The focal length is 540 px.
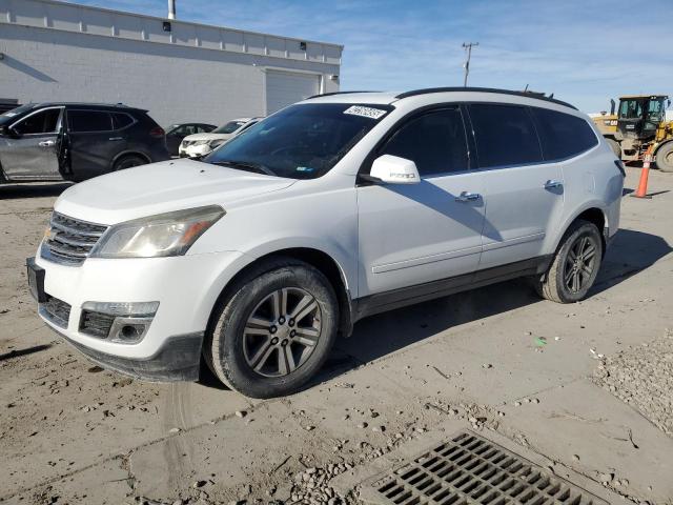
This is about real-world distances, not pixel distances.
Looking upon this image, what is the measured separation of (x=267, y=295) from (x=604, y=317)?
3.24m

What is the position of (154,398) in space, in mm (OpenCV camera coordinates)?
(-1059, 845, 3135)

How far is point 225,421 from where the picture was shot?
2920 mm

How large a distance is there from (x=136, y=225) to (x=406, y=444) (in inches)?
69.7

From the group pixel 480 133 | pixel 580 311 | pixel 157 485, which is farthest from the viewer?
pixel 580 311

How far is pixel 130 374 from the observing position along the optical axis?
281 cm

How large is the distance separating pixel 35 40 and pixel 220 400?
20.4m

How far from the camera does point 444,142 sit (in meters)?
3.85

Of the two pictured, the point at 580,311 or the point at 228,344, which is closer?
the point at 228,344

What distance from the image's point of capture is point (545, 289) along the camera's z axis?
4926mm

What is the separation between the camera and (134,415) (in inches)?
116

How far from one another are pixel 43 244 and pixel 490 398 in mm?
2849

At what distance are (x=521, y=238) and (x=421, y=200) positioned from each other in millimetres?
1183

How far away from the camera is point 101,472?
2484mm

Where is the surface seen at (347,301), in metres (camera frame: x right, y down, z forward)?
(0.07, 0.30, 3.35)

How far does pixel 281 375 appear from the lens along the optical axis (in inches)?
124

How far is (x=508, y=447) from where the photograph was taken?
2.76m

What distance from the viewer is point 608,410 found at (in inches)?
124

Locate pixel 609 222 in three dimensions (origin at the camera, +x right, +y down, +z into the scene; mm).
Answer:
(2575, -283, 5098)

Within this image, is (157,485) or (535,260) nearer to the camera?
(157,485)

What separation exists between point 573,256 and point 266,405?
324cm

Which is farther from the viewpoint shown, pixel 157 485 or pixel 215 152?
pixel 215 152

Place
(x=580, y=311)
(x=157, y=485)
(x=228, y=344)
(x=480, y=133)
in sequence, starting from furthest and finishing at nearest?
(x=580, y=311), (x=480, y=133), (x=228, y=344), (x=157, y=485)
